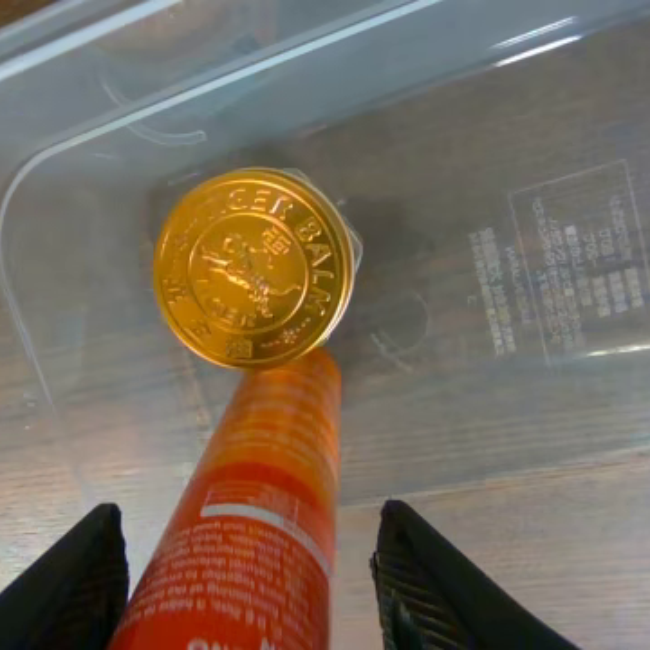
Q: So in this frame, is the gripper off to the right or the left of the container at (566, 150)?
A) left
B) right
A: A
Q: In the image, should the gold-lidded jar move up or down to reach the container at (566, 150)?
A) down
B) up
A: B
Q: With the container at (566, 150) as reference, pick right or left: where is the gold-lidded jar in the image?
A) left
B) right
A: A
